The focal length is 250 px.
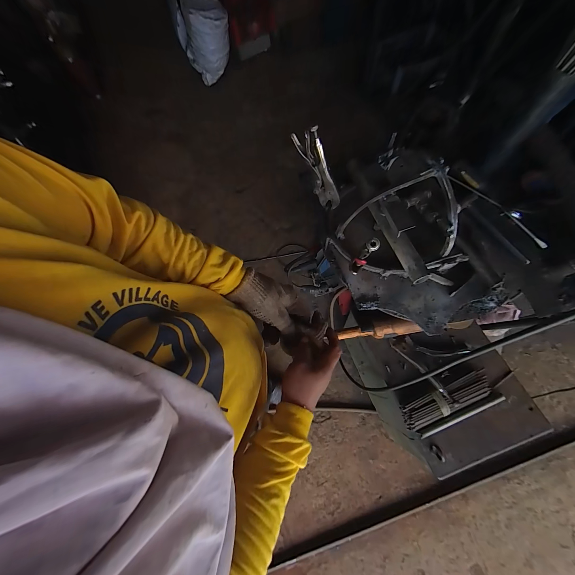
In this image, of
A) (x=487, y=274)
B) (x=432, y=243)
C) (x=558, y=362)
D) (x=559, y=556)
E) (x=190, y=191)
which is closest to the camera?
(x=487, y=274)

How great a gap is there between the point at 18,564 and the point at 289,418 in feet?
0.867

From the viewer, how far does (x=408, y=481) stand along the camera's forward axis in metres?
1.029

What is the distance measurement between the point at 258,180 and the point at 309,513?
1.765 meters

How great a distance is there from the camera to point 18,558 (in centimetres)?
11.0

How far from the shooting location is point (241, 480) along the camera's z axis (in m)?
0.299

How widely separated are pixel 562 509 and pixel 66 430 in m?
1.657

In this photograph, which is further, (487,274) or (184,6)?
(184,6)

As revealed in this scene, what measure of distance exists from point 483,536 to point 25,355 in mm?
1520

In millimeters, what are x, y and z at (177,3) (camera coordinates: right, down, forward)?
(-777, -2012, 1770)

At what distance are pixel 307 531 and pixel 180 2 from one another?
3.222 meters

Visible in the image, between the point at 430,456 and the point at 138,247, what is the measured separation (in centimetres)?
78.9

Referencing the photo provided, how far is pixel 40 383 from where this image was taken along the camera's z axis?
125 millimetres

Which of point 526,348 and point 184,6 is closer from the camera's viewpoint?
point 526,348

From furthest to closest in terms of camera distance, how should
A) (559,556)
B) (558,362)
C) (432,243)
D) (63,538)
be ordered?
(558,362) > (559,556) > (432,243) > (63,538)

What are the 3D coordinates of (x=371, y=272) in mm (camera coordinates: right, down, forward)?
(160, -29, 479)

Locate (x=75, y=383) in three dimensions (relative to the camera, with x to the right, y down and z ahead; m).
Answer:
(-0.114, 0.052, 0.135)

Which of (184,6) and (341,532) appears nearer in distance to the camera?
(341,532)

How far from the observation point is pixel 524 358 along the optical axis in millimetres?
1161

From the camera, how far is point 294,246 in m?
1.431

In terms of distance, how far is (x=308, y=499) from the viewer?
3.401 feet

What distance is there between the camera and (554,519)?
38.27 inches

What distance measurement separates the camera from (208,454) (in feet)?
0.631
